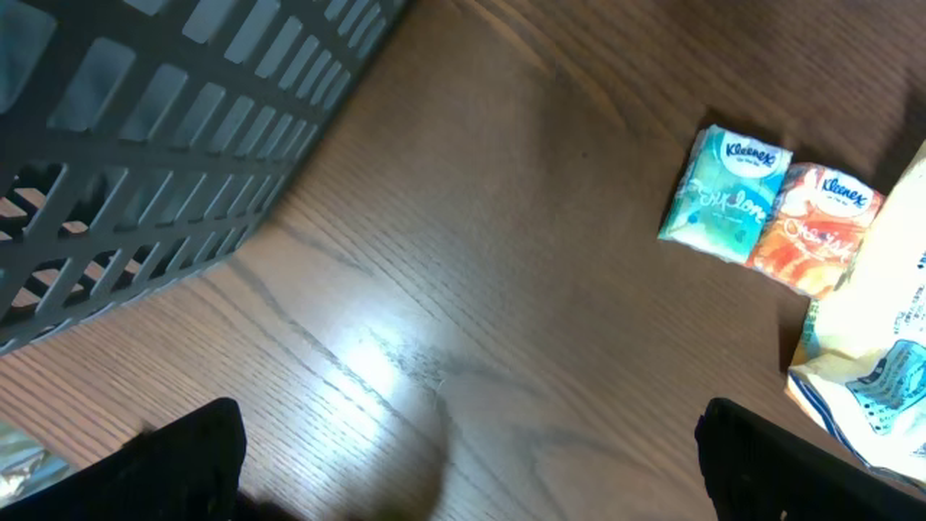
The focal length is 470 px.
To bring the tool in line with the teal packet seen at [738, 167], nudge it right.
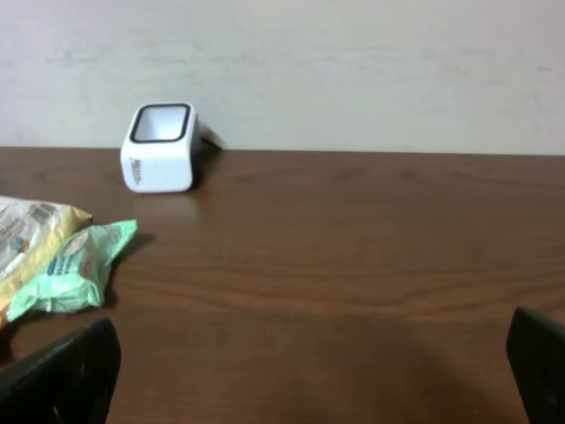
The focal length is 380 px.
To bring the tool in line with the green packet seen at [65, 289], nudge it left.
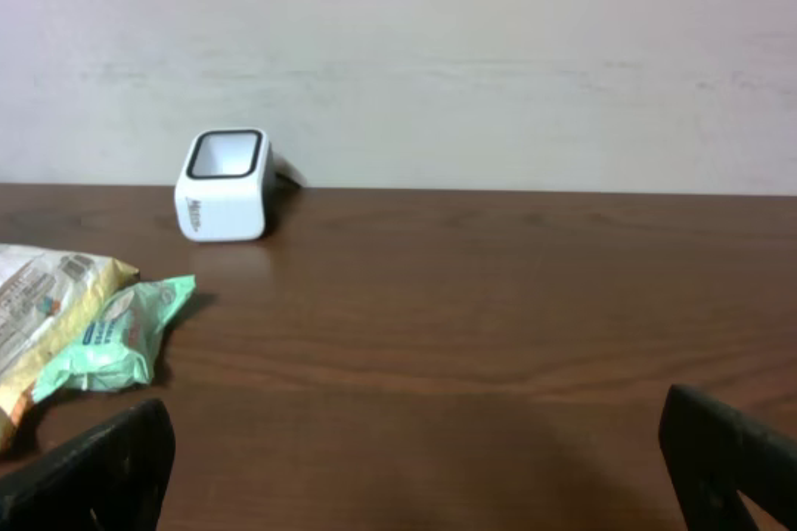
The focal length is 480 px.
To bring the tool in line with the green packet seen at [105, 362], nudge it left.
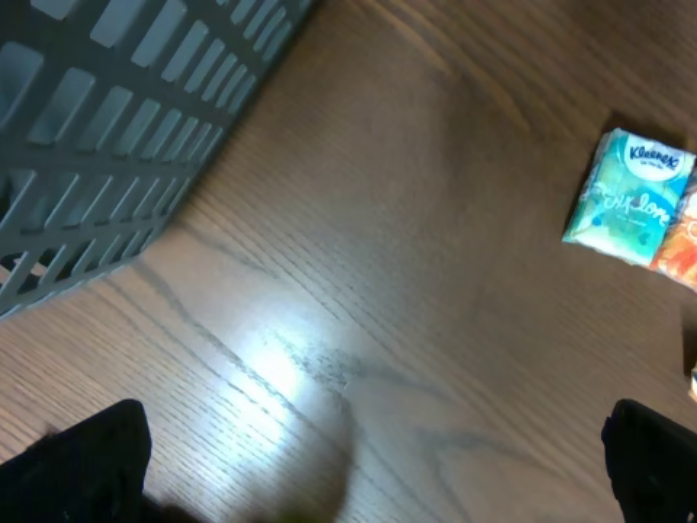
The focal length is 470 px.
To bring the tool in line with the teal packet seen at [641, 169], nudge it right.
